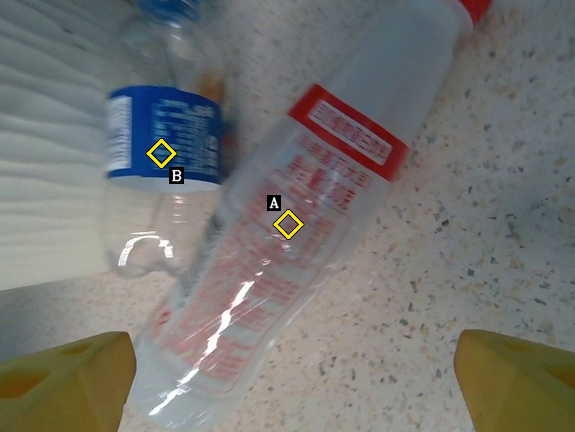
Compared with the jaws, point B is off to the left.
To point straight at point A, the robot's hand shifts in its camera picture up.
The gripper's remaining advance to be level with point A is thirty-five millimetres.
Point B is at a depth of one hundred fifty-nine millimetres.
